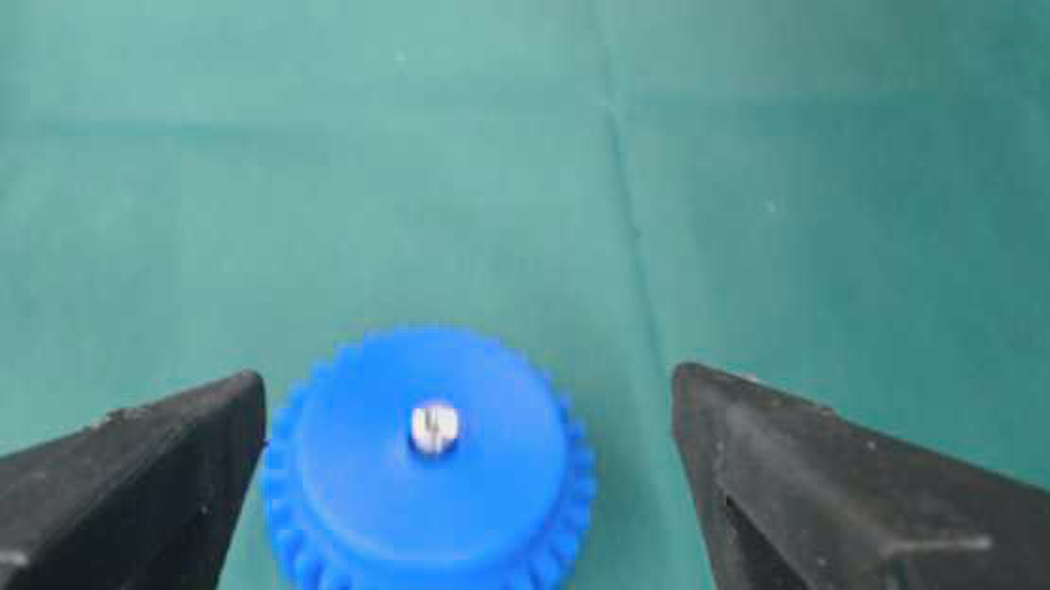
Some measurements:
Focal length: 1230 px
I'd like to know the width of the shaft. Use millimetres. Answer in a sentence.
The shaft has a width of 13 millimetres.
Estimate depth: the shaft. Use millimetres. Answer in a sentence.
From the look of it, the shaft is 321 millimetres from the camera.
